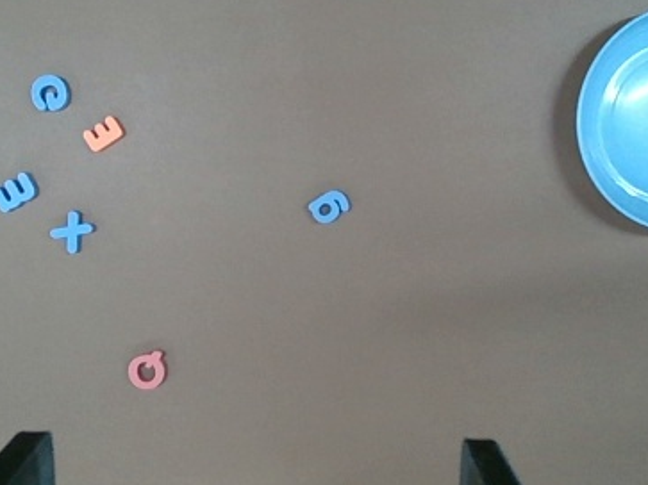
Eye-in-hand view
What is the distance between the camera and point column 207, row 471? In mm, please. 649 millimeters
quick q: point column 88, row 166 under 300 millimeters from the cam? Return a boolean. False
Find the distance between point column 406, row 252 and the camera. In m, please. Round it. 0.63 meters
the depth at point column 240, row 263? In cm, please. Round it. 63 centimeters
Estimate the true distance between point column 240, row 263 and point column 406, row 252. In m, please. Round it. 0.15 meters
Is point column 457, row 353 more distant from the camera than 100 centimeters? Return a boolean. False
